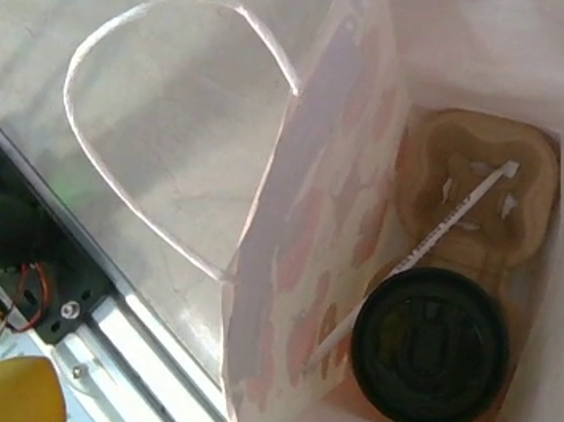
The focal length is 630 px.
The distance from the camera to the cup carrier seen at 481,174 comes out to 18.3 inches.
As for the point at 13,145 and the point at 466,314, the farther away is the point at 13,145.
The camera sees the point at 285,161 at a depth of 10.2 inches.
